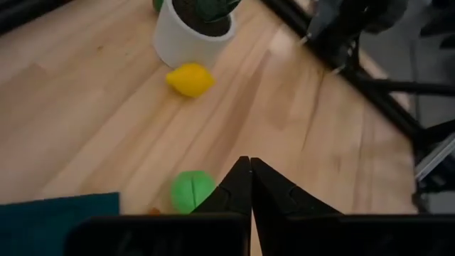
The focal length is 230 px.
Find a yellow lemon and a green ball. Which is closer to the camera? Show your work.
Yellow lemon: pixel (190, 79), depth ≈ 28.7 cm
Green ball: pixel (193, 185), depth ≈ 22.9 cm
Comparison: 22.9 < 28.7
Answer: green ball
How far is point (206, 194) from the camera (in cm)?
23.2
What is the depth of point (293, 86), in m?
0.444
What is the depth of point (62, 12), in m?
0.274
